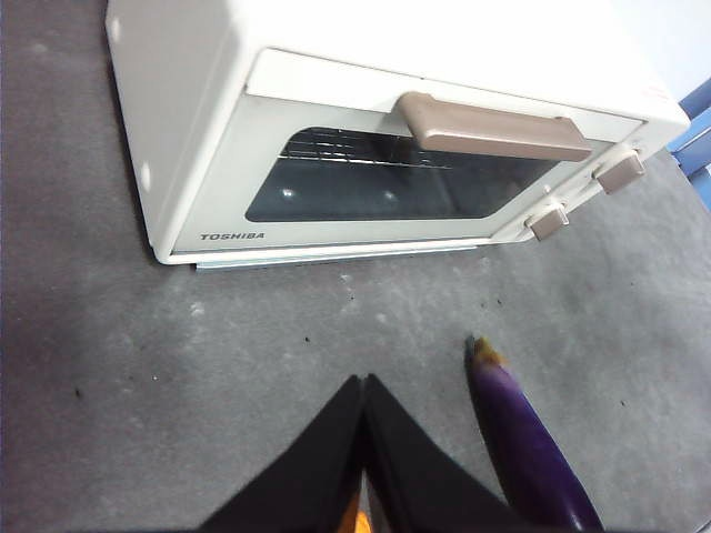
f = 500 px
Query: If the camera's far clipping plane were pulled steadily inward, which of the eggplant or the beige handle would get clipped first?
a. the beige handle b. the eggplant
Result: b
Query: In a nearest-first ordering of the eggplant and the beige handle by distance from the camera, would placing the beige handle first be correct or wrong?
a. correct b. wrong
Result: a
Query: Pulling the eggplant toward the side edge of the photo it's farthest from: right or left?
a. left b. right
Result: a
